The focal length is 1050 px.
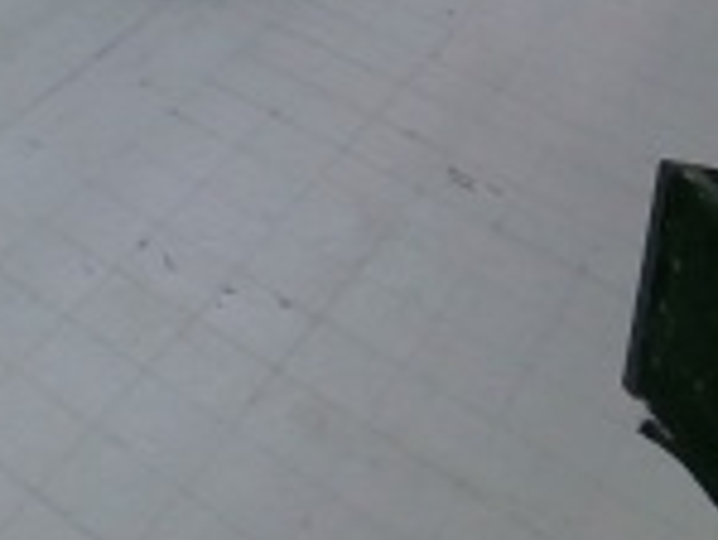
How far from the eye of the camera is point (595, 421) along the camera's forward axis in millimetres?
264

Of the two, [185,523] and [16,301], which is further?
[16,301]

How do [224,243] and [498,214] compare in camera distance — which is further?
[498,214]

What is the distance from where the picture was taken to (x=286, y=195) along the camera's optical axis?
0.29 meters

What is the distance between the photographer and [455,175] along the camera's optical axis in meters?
0.31

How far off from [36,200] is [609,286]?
15.2 centimetres

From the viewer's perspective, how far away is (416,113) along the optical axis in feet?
1.07

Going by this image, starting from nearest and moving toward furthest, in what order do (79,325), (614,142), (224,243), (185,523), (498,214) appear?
(185,523)
(79,325)
(224,243)
(498,214)
(614,142)

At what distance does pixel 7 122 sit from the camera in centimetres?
28.4

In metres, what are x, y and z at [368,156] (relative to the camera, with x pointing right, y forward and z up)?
(0.002, 0.307, 0.033)

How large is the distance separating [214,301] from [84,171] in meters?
0.06

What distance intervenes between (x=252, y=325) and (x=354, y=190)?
58 mm

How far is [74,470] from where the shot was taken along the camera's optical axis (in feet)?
0.72

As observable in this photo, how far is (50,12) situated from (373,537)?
0.634 feet

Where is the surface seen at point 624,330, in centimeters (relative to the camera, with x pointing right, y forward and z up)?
(6.4, 28.5, -1.4)

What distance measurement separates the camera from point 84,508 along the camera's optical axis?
0.21 m

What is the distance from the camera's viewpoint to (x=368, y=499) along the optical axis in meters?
0.23

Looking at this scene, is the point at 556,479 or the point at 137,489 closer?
the point at 137,489

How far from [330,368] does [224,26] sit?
0.13 meters

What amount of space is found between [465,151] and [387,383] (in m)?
0.09

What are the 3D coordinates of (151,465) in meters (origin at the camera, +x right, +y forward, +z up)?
(-0.045, 0.226, -0.042)

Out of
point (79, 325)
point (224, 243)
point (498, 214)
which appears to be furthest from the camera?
point (498, 214)

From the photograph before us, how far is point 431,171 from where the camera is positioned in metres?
0.31
